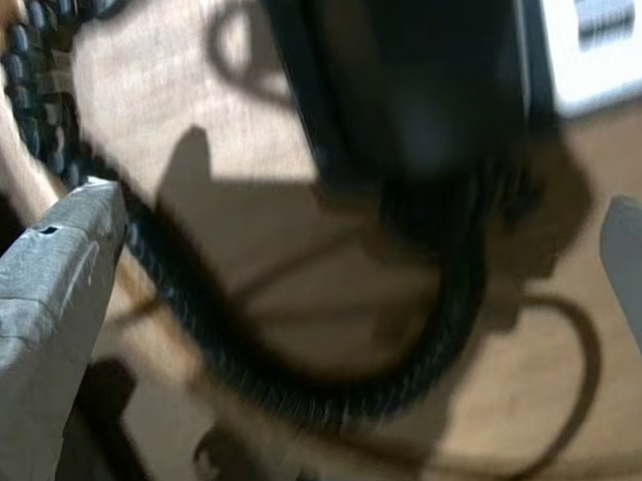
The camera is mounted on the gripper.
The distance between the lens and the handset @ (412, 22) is 14 centimeters.
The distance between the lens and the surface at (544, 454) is 25 centimeters.
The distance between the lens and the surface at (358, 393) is 23 centimeters.
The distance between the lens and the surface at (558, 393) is 25 centimeters.
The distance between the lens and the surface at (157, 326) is 22 centimeters.
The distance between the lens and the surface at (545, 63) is 17 centimeters.
